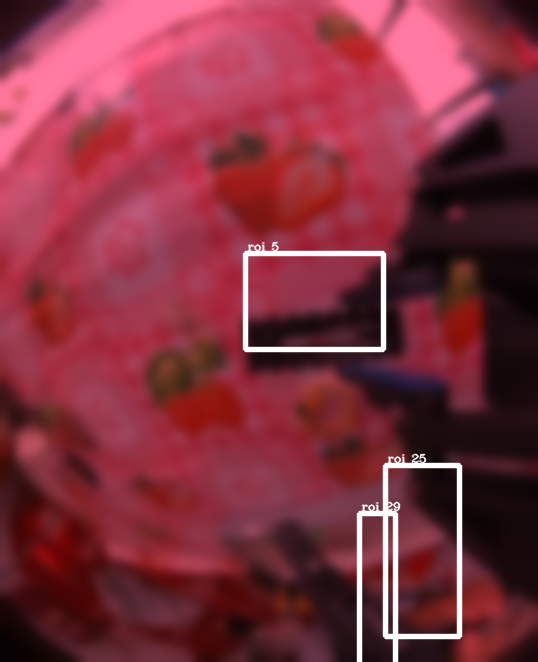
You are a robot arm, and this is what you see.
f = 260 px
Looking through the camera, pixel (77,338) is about 18.4 cm away.
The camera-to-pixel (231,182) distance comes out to 14.2 cm.
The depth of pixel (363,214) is 14.8 cm.
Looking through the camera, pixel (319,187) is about 14.3 cm away.
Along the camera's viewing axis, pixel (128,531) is 31.9 cm out.
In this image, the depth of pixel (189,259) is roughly 16.1 cm.
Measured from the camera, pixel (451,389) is 19.0 cm away.
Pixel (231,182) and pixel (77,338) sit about 19.5 cm from each other.
